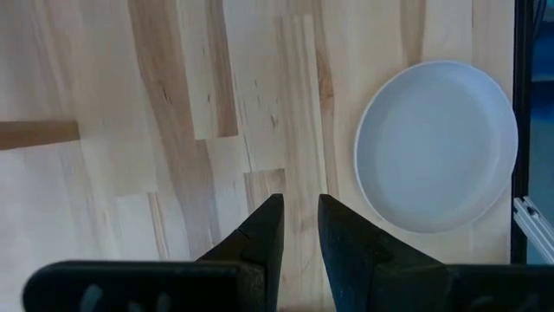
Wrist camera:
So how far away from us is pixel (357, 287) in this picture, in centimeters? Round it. Depth: 7 centimeters.
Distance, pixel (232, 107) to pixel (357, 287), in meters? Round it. Roughly 0.24 meters in a straight line.
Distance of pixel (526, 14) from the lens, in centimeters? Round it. Approximately 31 centimeters.
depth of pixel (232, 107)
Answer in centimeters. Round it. I'd say 29 centimeters.
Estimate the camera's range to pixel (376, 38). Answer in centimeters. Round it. It's about 29 centimeters away.
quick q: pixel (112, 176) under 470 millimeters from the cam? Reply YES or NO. YES.
